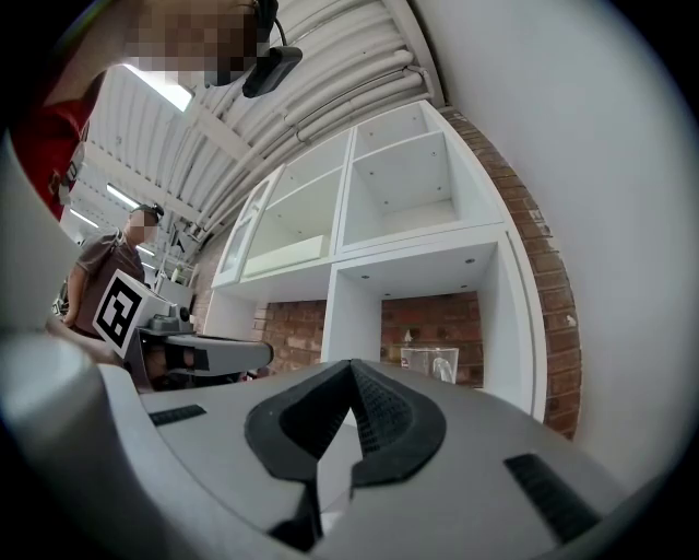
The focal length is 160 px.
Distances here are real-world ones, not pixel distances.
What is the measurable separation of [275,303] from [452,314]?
83.6cm

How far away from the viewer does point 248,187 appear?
158.4 cm

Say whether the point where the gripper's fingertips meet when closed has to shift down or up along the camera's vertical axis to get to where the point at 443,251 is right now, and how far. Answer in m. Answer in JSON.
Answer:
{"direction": "up", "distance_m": 0.093}

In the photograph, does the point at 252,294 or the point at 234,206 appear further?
the point at 234,206

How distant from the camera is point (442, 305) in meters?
0.46

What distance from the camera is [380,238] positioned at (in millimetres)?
275

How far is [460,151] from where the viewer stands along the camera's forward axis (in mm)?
251

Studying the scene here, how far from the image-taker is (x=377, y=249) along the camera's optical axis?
0.889 ft

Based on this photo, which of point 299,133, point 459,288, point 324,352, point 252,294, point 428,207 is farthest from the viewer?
point 299,133

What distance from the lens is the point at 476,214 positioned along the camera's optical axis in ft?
0.85

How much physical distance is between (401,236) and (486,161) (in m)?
0.76

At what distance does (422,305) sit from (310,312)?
46.4 cm

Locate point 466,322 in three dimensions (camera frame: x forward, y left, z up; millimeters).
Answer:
(406, -332, -123)

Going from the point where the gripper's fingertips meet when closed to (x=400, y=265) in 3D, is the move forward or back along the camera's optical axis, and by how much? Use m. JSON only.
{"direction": "forward", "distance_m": 0.158}

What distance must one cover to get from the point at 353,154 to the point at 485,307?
538 mm

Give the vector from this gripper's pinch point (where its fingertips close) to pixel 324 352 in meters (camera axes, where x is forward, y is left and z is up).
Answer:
(0.144, 0.034, -0.066)

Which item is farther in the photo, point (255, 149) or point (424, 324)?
point (255, 149)

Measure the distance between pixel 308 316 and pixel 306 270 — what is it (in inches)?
15.98

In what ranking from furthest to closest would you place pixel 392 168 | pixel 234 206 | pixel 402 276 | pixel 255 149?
pixel 234 206 > pixel 255 149 > pixel 392 168 > pixel 402 276

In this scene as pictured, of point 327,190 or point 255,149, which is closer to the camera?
point 327,190

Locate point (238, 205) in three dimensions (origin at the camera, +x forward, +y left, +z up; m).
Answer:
(1.812, 1.470, 0.971)

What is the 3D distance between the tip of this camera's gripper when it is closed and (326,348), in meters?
0.16

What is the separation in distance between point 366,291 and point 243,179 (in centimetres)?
233.4

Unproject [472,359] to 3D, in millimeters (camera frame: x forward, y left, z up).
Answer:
(366, -334, -221)

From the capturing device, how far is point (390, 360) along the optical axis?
1.575ft

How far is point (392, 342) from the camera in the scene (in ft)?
1.64

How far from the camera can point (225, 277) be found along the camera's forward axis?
0.56 meters
